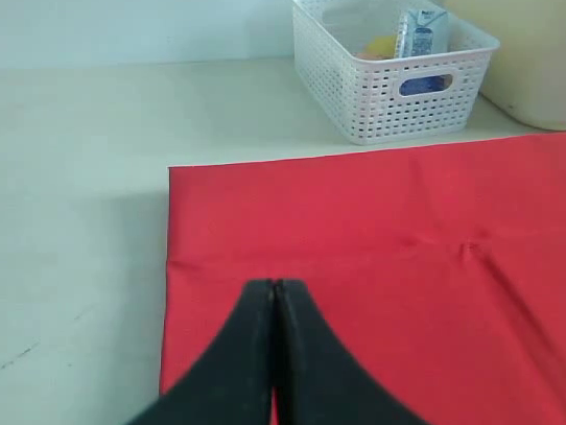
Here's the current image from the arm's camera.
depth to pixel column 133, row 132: 0.51 meters
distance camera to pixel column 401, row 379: 0.30 meters
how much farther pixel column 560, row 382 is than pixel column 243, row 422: 0.23 meters
